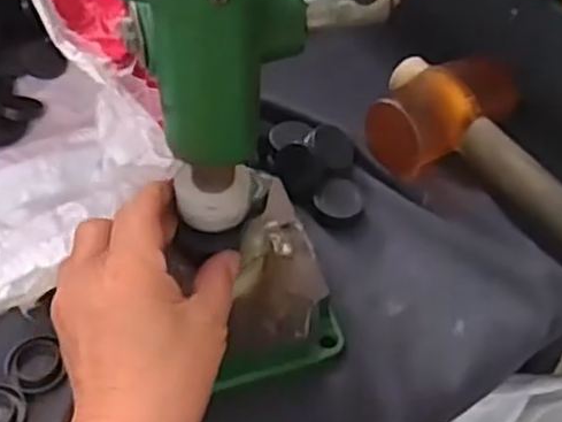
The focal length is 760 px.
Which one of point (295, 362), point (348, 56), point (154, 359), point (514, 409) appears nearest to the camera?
point (154, 359)

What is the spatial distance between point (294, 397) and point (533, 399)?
21.5 centimetres

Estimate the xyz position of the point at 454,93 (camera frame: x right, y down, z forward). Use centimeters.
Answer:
(11.6, -7.8, 50.6)

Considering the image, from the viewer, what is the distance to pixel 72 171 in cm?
48.5

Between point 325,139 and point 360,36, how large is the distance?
14.6 cm

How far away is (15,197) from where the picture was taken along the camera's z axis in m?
0.477

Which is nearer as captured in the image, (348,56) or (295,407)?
(295,407)

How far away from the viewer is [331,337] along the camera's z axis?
17.23 inches

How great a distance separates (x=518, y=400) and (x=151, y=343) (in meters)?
0.317

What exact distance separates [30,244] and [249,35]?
7.83 inches

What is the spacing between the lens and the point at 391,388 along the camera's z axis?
428 millimetres

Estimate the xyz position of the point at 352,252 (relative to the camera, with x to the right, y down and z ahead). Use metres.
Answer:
(0.046, 0.026, 0.488)

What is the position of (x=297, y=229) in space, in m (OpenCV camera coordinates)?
(0.010, 0.011, 0.458)

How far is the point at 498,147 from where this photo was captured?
0.503m

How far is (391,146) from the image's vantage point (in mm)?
505

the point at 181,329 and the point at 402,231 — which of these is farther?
the point at 402,231

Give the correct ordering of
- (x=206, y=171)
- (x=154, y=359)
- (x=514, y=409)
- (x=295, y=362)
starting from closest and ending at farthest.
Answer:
(x=154, y=359) < (x=206, y=171) < (x=295, y=362) < (x=514, y=409)

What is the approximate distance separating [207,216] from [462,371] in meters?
0.174

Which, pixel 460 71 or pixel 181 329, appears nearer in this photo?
pixel 181 329

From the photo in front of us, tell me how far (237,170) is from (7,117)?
8.82 inches

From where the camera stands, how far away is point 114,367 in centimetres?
32.9

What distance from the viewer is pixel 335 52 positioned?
2.034 ft

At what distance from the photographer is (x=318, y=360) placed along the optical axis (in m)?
0.432
